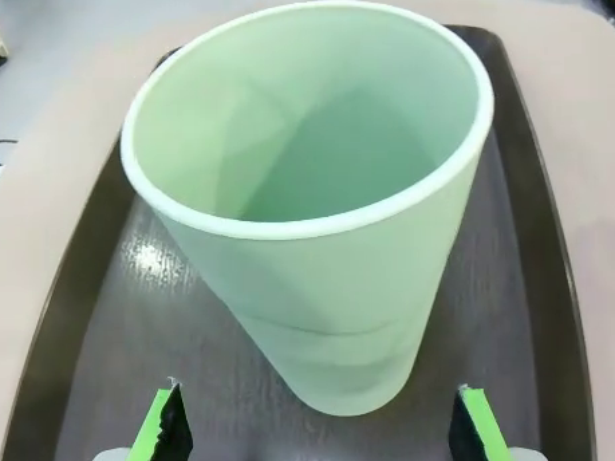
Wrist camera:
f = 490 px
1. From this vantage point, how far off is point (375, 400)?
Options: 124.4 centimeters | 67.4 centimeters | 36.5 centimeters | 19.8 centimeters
19.8 centimeters
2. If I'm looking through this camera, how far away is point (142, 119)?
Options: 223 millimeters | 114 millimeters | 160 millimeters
114 millimeters
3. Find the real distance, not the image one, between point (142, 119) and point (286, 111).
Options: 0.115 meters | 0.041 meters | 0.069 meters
0.041 meters
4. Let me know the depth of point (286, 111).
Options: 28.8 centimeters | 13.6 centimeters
13.6 centimeters
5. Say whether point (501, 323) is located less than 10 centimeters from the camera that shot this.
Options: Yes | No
No
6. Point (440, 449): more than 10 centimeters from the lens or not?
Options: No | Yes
Yes
